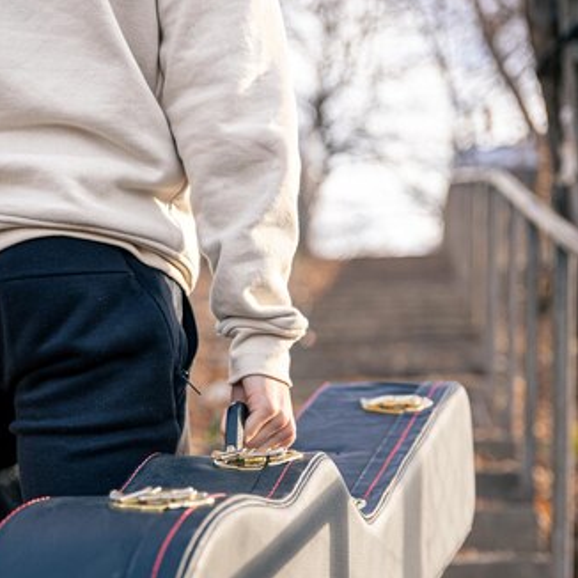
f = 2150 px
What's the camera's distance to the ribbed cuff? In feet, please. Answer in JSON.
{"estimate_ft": 8.8}
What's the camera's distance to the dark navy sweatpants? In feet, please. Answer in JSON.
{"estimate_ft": 8.6}
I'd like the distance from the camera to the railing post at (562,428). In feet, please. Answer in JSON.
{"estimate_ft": 16.1}
